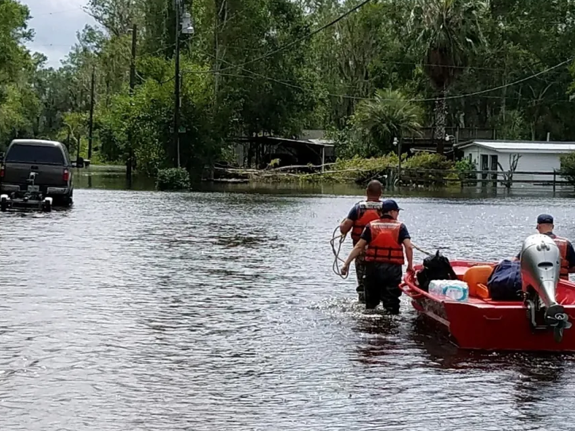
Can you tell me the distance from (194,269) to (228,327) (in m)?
6.32

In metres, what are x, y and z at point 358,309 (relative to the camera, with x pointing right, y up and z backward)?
(0.94, -1.24, -15.24)

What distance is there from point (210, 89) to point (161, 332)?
194 ft

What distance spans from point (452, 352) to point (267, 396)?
308 cm

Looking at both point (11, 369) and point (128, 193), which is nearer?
point (11, 369)

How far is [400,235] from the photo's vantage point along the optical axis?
14063 millimetres

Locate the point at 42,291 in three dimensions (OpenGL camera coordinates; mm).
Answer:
(-3439, -1070, -16222)

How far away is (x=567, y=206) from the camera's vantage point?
48.4 meters

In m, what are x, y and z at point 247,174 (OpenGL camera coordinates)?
(-2.44, 2.48, -69.65)

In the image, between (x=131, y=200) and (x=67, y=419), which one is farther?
(x=131, y=200)

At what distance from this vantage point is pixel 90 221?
3058 centimetres

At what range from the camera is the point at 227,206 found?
135ft

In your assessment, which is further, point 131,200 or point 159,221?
point 131,200

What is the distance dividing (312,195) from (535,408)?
43.3m

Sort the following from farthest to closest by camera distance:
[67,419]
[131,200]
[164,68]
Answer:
[164,68] > [131,200] > [67,419]

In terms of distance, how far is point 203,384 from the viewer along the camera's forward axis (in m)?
10.4

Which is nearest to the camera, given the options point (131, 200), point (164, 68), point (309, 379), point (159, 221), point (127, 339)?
point (309, 379)

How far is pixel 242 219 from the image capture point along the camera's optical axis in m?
34.0

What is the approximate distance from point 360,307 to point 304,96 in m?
63.9

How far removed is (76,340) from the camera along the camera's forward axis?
491 inches

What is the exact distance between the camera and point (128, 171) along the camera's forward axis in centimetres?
7277

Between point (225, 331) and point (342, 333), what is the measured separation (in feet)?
4.50

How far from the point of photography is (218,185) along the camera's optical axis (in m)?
63.3
